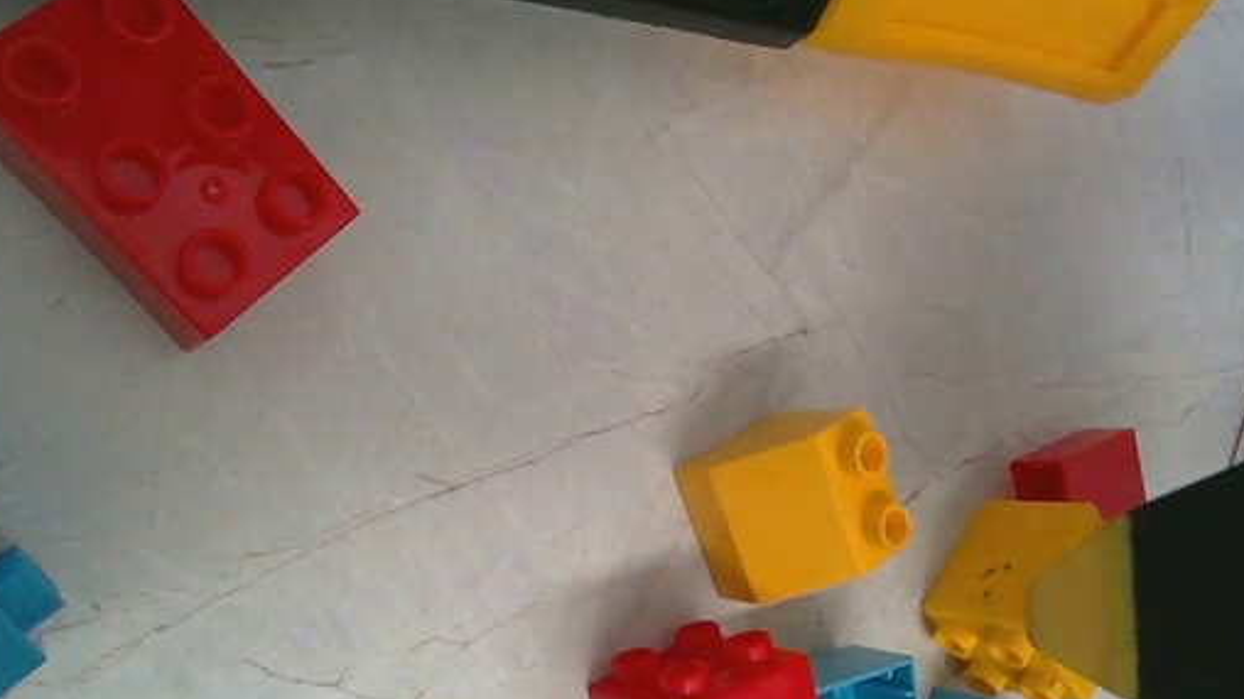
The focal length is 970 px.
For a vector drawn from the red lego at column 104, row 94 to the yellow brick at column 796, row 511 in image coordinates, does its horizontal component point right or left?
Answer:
Right.
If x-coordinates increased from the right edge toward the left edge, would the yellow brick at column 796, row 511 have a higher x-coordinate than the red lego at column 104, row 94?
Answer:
No.
